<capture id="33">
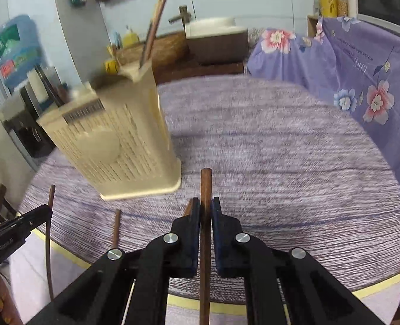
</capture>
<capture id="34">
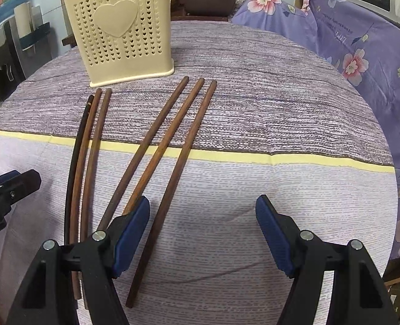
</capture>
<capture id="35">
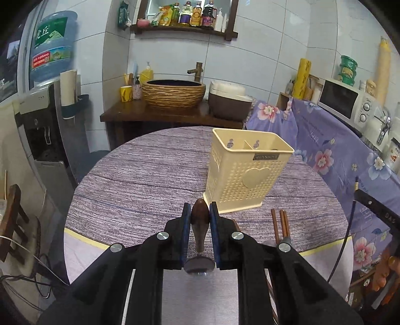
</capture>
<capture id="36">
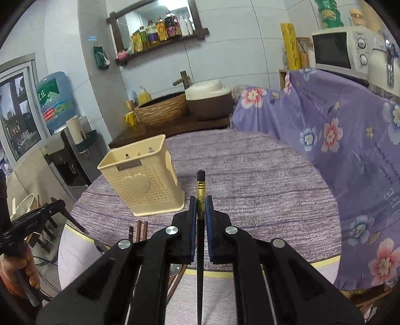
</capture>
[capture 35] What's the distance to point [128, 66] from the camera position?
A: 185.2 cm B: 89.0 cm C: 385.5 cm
B
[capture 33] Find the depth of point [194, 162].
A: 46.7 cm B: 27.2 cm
B
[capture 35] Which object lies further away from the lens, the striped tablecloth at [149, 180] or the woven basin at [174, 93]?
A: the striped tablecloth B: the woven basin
B
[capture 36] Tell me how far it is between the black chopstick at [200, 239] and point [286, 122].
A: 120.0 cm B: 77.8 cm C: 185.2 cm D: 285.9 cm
B
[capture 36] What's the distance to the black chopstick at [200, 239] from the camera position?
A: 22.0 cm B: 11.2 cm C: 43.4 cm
B
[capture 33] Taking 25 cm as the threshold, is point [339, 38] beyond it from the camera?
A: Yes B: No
A
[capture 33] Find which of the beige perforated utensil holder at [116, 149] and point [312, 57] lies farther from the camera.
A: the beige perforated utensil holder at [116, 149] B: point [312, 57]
B
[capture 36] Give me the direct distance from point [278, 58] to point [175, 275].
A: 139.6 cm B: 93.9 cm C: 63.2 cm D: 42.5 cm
A
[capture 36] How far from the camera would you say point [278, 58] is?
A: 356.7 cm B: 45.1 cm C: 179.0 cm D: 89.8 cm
D
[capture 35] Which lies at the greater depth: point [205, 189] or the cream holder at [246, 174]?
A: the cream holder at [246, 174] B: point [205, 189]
B
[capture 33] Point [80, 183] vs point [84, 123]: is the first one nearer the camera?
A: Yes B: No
B
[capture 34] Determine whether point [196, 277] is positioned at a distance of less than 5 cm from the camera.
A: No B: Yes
A
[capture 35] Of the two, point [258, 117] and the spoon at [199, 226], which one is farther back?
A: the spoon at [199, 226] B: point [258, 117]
B
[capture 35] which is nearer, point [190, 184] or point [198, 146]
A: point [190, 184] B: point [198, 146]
A
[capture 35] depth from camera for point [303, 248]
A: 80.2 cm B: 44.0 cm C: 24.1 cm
C
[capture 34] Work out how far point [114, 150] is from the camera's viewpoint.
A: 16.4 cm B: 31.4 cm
A
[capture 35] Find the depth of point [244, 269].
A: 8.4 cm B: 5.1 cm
B
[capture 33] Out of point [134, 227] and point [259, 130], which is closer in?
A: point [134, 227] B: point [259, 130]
A
